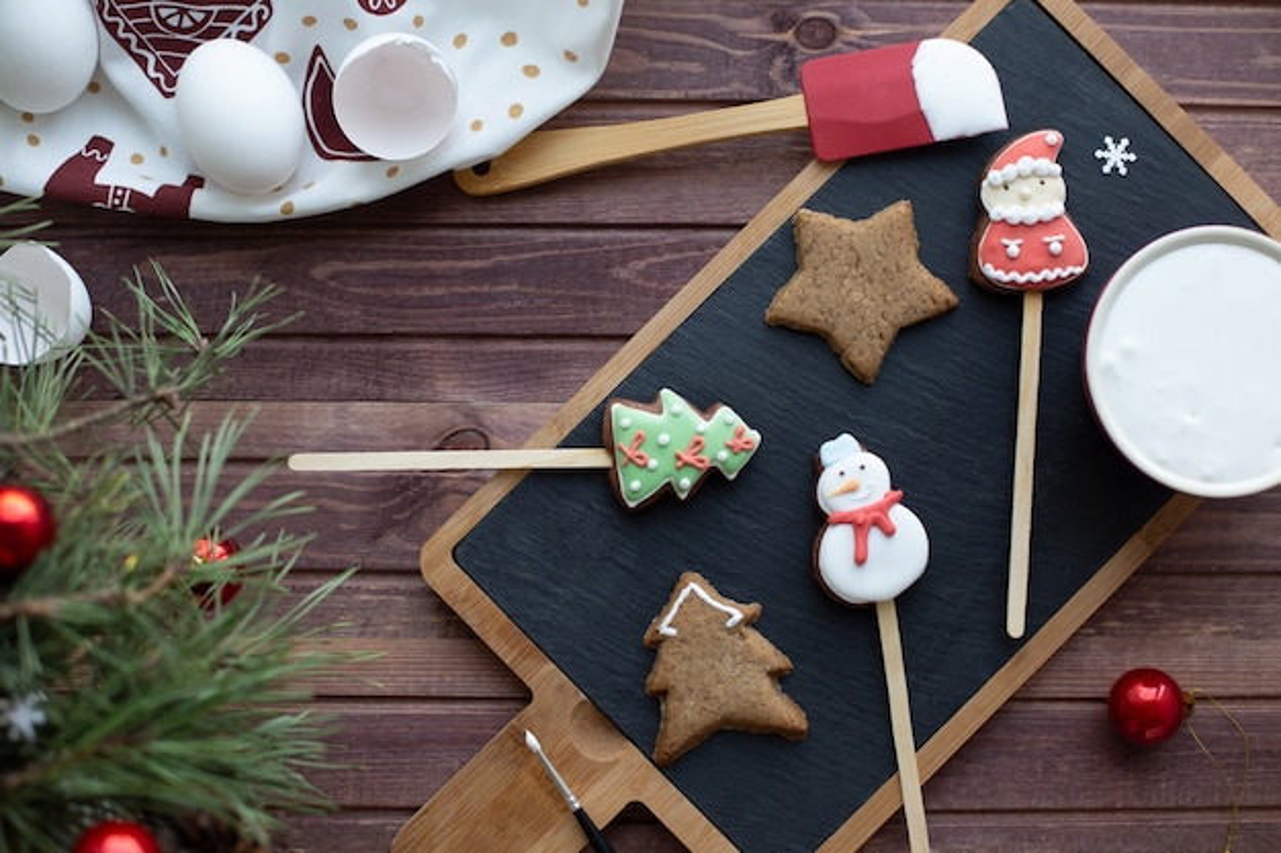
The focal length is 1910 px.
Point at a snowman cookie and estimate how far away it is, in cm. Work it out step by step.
Position in the image: (864, 528)
Opposite edges: (842, 434), (882, 600)
Size in the image = sqrt((882 - 842)^2 + (600 - 434)^2) = 171 px
Physical size: about 6.1 cm
Distance = focal length * physical size / size in the image = 1910 * 6.1 / 171 = 68.1 cm
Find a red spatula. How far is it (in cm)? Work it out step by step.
Position in the image: (823, 105)
Opposite edges: (455, 174), (999, 80)
Size in the image = sqrt((999 - 455)^2 + (174 - 80)^2) = 552 px
Physical size: about 20.3 cm
Distance = focal length * physical size / size in the image = 1910 * 20.3 / 552 = 70.2 cm
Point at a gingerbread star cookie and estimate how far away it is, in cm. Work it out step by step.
Position in the image: (858, 285)
Opposite edges: (766, 311), (923, 266)
Size in the image = sqrt((923 - 766)^2 + (311 - 266)^2) = 163 px
Physical size: about 6.0 cm
Distance = focal length * physical size / size in the image = 1910 * 6.0 / 163 = 70.3 cm
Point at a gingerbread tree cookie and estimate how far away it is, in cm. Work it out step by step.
Position in the image: (715, 671)
Opposite edges: (676, 584), (741, 731)
Size in the image = sqrt((741 - 676)^2 + (731 - 584)^2) = 161 px
Physical size: about 5.8 cm
Distance = focal length * physical size / size in the image = 1910 * 5.8 / 161 = 68.8 cm
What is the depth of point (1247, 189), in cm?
70.5
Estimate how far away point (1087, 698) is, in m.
0.715
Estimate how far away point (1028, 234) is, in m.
0.691
